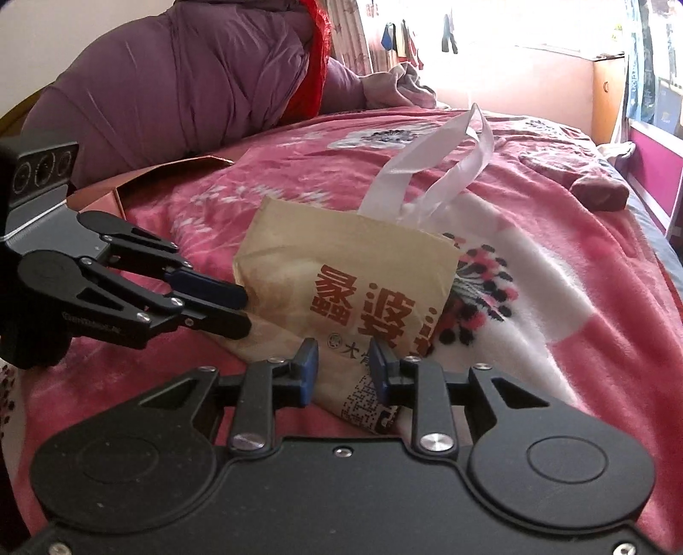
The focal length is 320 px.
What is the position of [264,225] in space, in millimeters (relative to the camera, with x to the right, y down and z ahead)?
(-56, -35, 218)

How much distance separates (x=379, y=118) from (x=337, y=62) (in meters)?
0.332

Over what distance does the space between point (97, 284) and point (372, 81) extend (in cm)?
105.3

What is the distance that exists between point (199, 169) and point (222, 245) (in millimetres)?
303

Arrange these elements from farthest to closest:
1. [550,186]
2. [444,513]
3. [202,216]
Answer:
[202,216] → [550,186] → [444,513]

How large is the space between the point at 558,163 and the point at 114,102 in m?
0.808

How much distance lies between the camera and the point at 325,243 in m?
0.196

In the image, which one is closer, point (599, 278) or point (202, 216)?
point (599, 278)

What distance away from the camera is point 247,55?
604 mm

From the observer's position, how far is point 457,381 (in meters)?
0.087

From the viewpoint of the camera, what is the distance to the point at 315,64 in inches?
28.55

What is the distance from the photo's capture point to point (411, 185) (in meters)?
0.320

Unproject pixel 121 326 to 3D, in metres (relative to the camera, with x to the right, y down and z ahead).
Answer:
(-0.113, 0.026, 0.131)

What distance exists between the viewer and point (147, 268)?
201 mm

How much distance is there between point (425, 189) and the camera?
0.309 meters

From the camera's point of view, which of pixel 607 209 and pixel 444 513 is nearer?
pixel 444 513

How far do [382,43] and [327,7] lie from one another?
0.962 m

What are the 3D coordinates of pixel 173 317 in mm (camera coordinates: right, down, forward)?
(-96, 24, 161)

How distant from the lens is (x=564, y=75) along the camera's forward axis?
7.003 feet

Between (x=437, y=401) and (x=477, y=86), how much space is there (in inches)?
137.47

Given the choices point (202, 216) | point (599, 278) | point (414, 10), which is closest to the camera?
point (599, 278)

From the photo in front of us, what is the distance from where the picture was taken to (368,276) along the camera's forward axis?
0.179 metres

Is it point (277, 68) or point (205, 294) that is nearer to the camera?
point (205, 294)
